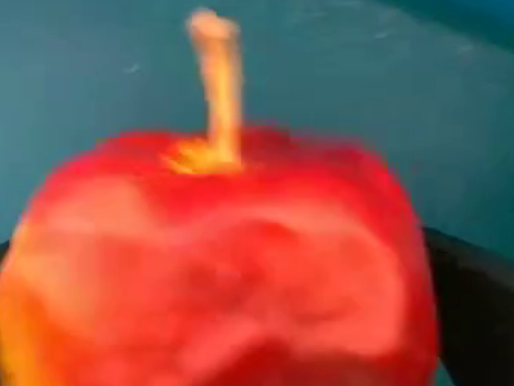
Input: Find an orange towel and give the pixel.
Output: The camera can't see the orange towel from here.
Input: Locate the apple and estimate the distance from the camera (cm).
Output: (215, 286), 6.6 cm
